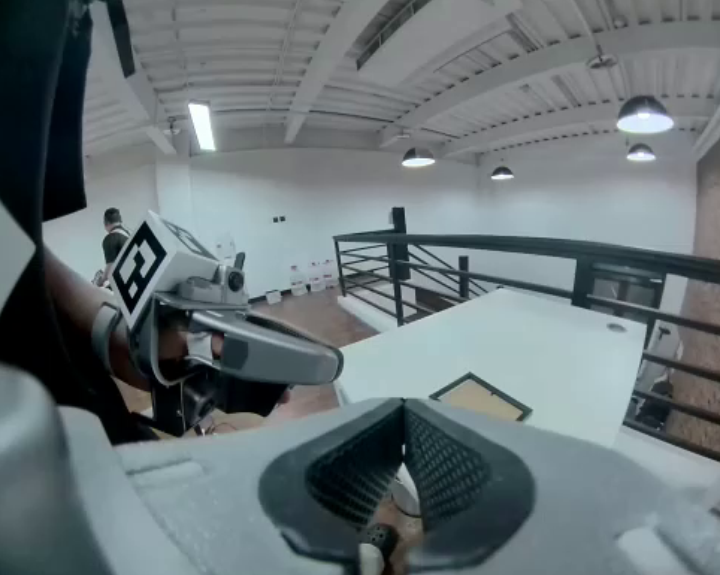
Query: Is pixel <245, 144> nearer to the camera than pixel <447, 326>, or the other way round?
Result: pixel <447, 326>
Query: Is pixel <263, 109> at a shallower depth than pixel <490, 263>? True or false?
Result: True
Query: what's the real distance pixel <519, 286> to pixel <263, 109>
(in m) Digits only.
Result: 3.91
Query: What depth does the camera see pixel <519, 286> at? (in m) Digits only.
Result: 0.92
